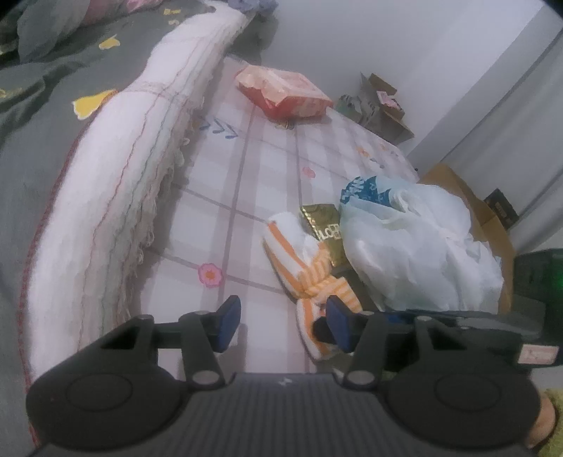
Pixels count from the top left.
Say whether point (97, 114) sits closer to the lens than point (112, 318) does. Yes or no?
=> no
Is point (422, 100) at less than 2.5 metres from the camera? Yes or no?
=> yes
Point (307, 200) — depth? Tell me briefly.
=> I'd say 0.32 metres.
